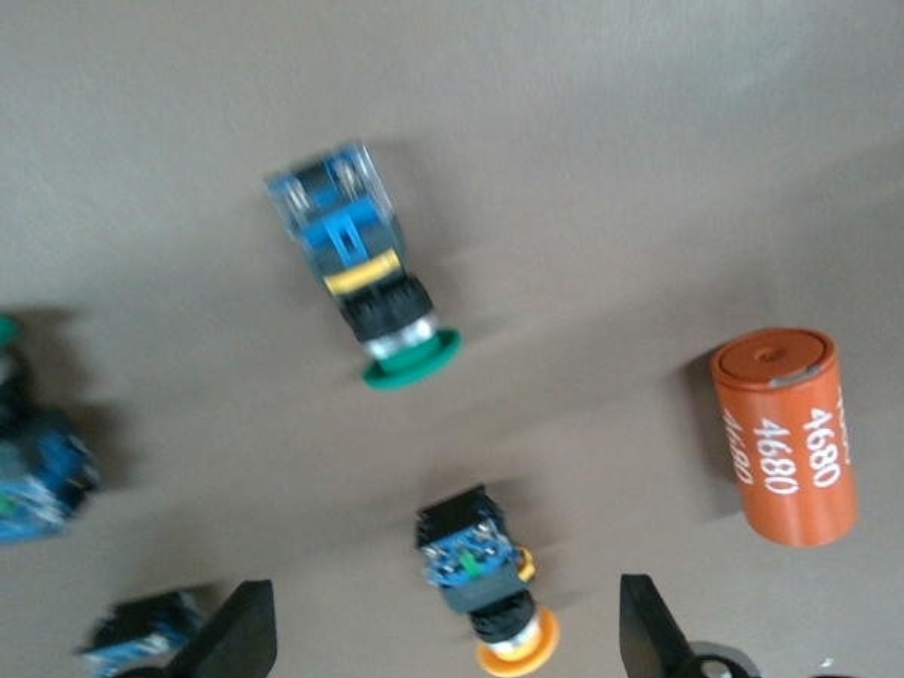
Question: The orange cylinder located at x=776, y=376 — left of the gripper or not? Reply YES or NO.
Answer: NO.

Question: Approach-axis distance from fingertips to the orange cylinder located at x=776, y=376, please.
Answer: 5.5 cm.

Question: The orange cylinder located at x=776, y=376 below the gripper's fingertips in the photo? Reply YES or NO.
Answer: NO.

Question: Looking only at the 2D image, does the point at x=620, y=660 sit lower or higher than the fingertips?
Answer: Lower.

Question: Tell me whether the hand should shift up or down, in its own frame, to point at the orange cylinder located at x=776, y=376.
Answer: Up.

